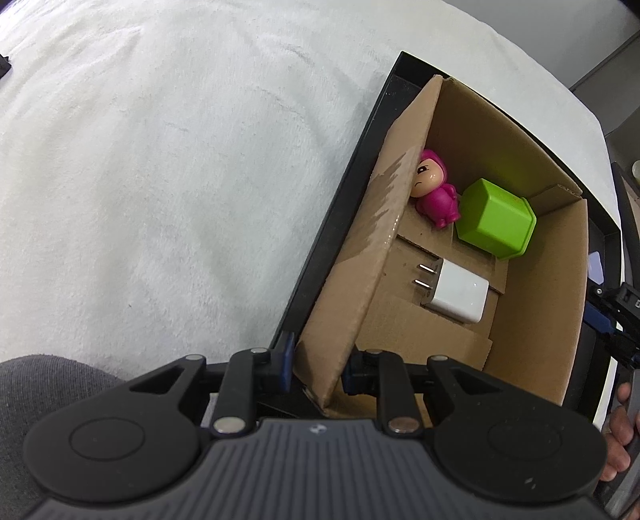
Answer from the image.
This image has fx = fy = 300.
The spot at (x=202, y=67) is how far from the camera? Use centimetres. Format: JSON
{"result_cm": 21.8}

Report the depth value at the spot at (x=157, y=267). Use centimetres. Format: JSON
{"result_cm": 18.1}

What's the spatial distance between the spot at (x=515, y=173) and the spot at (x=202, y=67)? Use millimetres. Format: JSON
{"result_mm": 282}

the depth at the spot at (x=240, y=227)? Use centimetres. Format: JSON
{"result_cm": 19.5}

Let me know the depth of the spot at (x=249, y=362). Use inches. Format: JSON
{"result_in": 3.6}

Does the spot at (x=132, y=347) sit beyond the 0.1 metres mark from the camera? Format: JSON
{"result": true}

